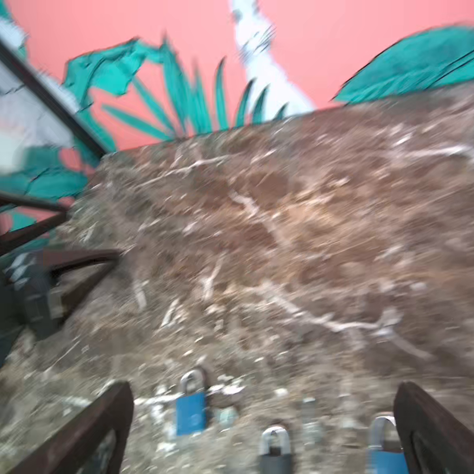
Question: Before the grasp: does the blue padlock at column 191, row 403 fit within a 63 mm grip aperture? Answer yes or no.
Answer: yes

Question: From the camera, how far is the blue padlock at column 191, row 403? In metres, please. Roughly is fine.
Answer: 0.30

